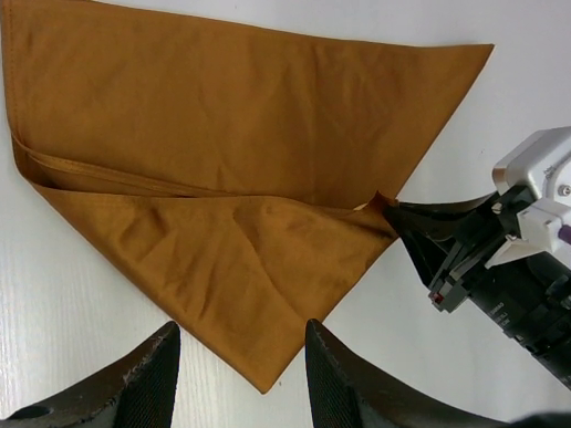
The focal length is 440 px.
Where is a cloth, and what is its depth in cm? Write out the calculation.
Position in the image: (216, 152)
Edge pixels: (210, 348), (245, 27)
Span in pixels = sqrt((245 - 210)^2 + (348 - 27)^2) = 323 px
Physical span ≈ 26.9 cm
Distance = focal length * physical span / span in pixels = 440 * 26.9 / 323 = 36.6 cm
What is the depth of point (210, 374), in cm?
36.5
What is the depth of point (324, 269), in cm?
40.2
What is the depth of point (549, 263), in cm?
27.3
